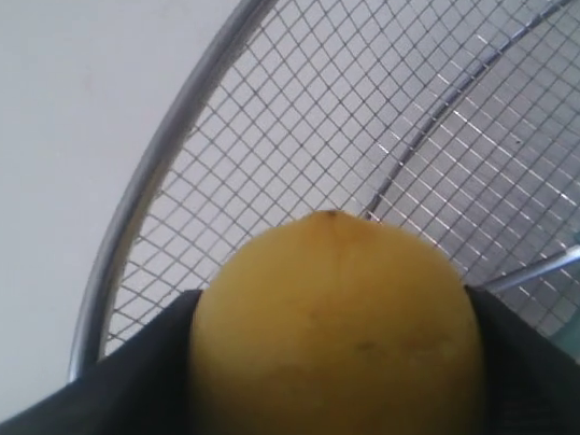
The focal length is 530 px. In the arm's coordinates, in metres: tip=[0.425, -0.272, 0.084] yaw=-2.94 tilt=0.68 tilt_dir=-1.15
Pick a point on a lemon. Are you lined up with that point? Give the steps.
Lemon: at (337, 349)
Where the gripper would land if lowered vertically: (336, 327)
Error right in the image ≈ 0.006 m
Error up in the image ≈ -0.004 m
Image right, in the arm's axes = (cos(yaw), sin(yaw)) = (cos(-2.94), sin(-2.94)) = (-0.980, -0.200)
Image up, in the arm's axes = (-sin(yaw), cos(yaw)) = (0.200, -0.980)
Move = error right · image right + error up · image up = 0.006 · (-0.980, -0.200) + (-0.004) · (0.200, -0.980) = (-0.007, 0.003) m
Goal = tip + move = (0.425, -0.272) + (-0.007, 0.003) = (0.418, -0.269) m
Length of the move = √((-0.007)² + 0.003²) = 0.008 m
Lined up (within 0.02 m)? 0.008 < 0.02, so yes
